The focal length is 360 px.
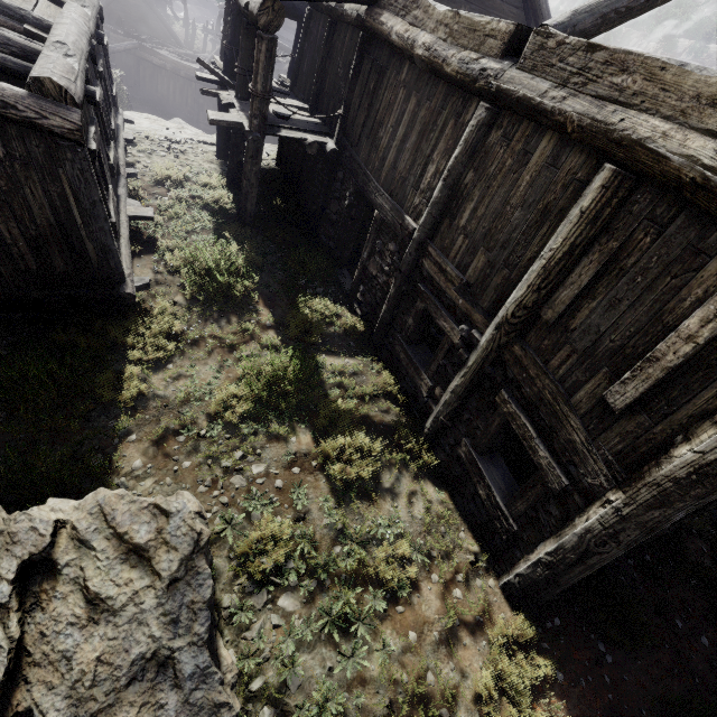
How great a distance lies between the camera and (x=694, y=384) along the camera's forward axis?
3199 millimetres

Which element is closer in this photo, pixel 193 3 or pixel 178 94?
pixel 178 94

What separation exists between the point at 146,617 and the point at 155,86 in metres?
33.8

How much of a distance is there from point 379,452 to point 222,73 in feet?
41.0

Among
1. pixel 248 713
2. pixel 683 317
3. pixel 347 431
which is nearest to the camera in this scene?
pixel 683 317

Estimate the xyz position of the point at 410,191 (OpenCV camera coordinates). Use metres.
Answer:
(0.98, -3.15, 6.73)

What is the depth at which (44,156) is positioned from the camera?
479cm

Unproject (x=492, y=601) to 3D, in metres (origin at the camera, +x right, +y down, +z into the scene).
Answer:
(1.87, 3.39, 5.01)

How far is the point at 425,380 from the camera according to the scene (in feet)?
21.0

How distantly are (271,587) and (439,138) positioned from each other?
7.10 m

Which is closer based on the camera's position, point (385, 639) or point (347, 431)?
point (385, 639)

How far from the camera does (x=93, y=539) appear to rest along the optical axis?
3236 millimetres

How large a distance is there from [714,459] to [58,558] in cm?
568

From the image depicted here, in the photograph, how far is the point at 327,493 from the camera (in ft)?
17.8

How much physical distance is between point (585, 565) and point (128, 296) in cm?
789

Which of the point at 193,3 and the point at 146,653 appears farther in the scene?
the point at 193,3

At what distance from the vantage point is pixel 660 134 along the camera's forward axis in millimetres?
3297

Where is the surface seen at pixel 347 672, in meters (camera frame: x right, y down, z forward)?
(-0.12, 3.51, 4.00)

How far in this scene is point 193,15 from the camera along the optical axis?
66875 millimetres

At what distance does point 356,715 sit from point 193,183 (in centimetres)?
1276

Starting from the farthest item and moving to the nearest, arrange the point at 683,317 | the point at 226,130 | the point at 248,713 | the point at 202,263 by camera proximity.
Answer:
the point at 226,130 → the point at 202,263 → the point at 248,713 → the point at 683,317

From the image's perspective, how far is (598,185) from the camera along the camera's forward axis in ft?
12.2

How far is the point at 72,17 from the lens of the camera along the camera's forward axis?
6.70m
